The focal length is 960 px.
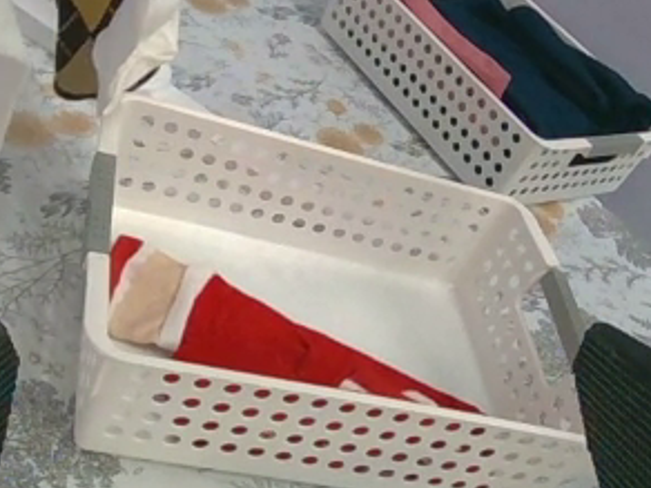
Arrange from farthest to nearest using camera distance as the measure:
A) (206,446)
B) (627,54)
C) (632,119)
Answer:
(627,54) → (632,119) → (206,446)

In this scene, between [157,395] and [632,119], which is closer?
[157,395]

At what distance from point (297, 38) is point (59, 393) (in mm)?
494

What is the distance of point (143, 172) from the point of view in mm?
604

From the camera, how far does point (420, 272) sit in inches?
27.16

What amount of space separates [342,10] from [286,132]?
0.624 ft

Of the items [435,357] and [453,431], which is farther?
[435,357]

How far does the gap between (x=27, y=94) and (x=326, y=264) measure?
0.792 feet

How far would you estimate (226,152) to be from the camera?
602 millimetres

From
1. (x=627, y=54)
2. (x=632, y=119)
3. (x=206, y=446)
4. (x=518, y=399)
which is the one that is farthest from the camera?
(x=627, y=54)

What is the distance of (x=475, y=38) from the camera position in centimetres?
91.0

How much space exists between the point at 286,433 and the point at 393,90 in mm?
457

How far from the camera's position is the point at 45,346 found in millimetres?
515

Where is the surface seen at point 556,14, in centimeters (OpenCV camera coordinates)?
(23.9, -23.9, 99.2)

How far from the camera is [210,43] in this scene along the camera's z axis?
826 millimetres

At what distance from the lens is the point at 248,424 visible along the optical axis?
0.470 metres

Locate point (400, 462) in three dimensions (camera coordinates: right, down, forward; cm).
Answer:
(3.9, 11.5, 51.0)

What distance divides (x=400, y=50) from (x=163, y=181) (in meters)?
0.320

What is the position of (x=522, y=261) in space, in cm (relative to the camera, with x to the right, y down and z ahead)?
(13.1, 1.2, 64.1)

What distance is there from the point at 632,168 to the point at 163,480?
57.7 centimetres

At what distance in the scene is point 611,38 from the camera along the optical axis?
0.955 metres

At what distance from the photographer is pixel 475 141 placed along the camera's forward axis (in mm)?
798
